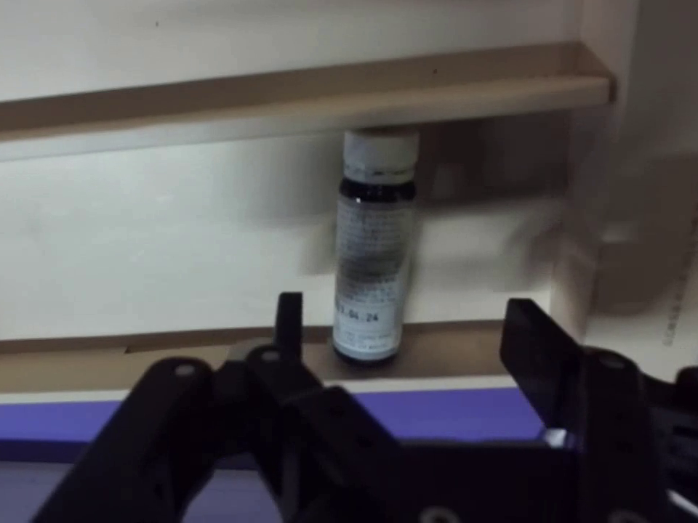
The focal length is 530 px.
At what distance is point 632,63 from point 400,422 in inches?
6.05

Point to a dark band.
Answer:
(378, 190)

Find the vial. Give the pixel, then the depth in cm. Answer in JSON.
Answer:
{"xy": [372, 269], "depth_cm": 17.3}

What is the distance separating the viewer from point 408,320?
20.2 cm

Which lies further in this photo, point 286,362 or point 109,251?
point 109,251

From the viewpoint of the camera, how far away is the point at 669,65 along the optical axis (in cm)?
13.8

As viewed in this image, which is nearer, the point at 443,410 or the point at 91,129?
the point at 91,129

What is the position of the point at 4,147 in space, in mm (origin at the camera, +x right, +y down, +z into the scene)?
(-104, -35, 155)

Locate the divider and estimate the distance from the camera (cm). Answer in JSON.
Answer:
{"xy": [204, 130], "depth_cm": 15.0}

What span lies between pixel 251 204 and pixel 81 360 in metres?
0.096

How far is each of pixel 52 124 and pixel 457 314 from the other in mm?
154

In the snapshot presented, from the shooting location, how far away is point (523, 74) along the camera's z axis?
163 millimetres

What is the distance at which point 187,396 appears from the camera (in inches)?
4.04

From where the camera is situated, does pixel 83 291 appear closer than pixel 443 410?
Yes

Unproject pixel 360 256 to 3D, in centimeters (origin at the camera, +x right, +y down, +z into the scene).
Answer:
(0.3, -0.2, 17.1)

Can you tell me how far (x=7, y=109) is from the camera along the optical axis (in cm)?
16.4

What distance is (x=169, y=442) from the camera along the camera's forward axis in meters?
0.091

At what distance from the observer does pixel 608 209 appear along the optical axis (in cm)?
15.4

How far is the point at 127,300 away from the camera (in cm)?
19.7

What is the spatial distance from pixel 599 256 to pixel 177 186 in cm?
13.4

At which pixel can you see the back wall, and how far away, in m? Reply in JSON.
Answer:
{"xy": [35, 281], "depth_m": 0.193}
